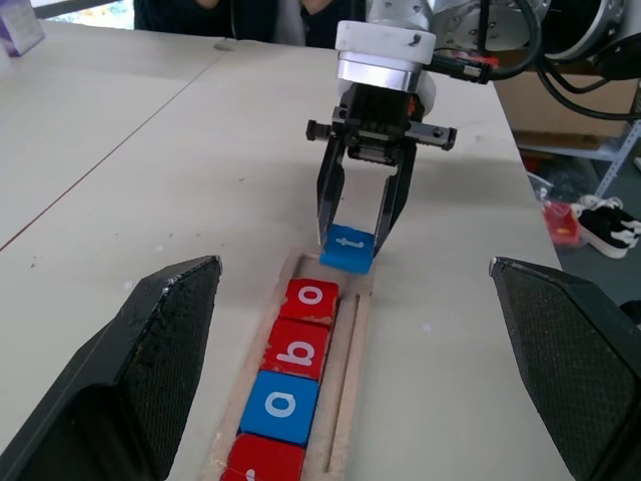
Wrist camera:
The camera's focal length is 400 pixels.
Looking through the camera, the spot at column 367, row 113 is about 23.0 cm away.
The scene depth at the spot at column 393, row 320 is 22.8 cm.
Between the spot at column 507, row 221 and the spot at column 310, row 310, the object deeper in the scene is the spot at column 507, row 221.
The photo places the spot at column 330, row 232 at a depth of 25.0 cm.
